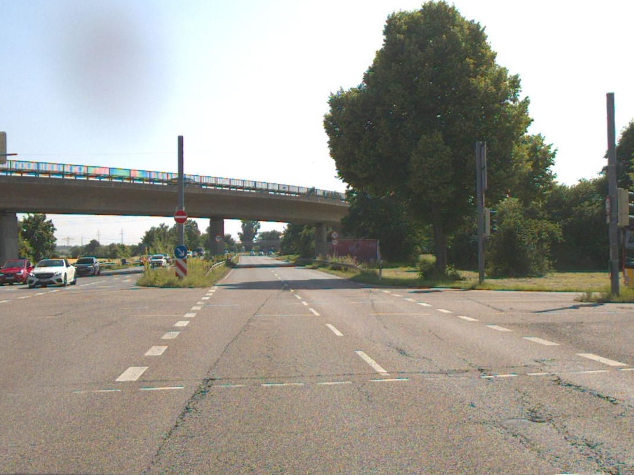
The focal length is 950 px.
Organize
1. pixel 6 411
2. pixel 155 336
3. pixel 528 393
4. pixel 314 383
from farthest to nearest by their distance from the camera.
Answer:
pixel 155 336
pixel 314 383
pixel 528 393
pixel 6 411

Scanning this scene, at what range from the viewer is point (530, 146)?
52.7 meters

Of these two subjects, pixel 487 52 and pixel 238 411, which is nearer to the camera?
pixel 238 411

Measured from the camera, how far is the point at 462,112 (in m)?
51.9

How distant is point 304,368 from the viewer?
12630 millimetres

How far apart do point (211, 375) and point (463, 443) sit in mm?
4769

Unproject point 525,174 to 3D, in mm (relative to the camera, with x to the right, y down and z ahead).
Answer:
(11038, -3175, 50989)

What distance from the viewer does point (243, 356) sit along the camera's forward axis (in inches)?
555

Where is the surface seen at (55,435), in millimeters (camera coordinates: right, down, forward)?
(-2207, 1601, 7933)

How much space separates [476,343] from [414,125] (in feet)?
118

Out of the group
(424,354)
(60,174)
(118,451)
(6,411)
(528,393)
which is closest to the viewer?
(118,451)

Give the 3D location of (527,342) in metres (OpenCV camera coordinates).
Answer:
(3.63, 1.73, 16.60)

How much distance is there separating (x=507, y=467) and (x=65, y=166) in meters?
66.1

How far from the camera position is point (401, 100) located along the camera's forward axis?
51020mm

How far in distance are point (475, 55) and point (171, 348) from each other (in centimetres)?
4051

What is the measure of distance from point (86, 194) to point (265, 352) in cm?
6402

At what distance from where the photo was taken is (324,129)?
53777mm

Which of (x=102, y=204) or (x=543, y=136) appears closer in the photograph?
(x=543, y=136)

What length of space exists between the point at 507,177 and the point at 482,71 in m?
5.82

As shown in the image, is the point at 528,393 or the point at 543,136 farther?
the point at 543,136

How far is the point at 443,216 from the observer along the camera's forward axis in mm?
55320

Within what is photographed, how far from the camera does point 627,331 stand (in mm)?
18834

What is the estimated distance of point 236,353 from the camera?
14.6 m
